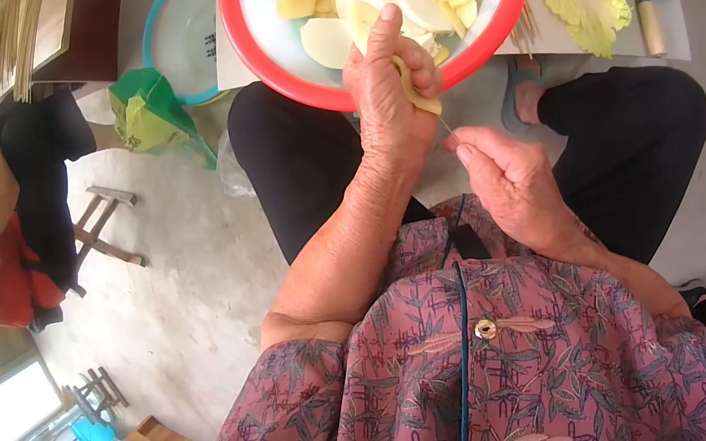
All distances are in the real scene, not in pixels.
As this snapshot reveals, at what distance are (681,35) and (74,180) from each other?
1.837 m

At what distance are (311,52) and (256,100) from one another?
4.72 inches

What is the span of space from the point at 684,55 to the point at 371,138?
519mm

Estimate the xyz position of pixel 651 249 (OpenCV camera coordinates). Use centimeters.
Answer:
(36.1, 5.1, 30.2)

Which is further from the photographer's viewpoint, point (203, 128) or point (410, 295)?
point (203, 128)

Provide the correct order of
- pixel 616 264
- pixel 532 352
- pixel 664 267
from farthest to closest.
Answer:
pixel 664 267
pixel 616 264
pixel 532 352

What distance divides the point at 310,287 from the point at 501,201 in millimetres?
167

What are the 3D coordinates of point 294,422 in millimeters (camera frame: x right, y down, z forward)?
(-37, 122, 179)

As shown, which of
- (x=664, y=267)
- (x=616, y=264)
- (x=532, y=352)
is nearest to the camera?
(x=532, y=352)

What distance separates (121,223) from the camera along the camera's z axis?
3.341 ft

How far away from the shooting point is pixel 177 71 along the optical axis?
0.736m

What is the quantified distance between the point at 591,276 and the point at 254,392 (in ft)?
0.858

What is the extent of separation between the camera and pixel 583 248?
0.230 m

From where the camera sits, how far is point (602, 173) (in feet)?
1.108

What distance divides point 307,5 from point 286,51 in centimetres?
7.2

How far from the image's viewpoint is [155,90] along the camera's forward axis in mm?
575

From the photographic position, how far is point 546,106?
1.636 ft

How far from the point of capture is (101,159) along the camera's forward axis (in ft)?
3.256

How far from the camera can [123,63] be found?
878mm

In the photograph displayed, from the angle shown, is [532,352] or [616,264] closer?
[532,352]

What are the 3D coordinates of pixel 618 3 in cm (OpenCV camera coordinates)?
(36.2, -28.5, 29.2)

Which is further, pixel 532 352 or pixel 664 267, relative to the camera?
pixel 664 267

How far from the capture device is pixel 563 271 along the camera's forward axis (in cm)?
22.5
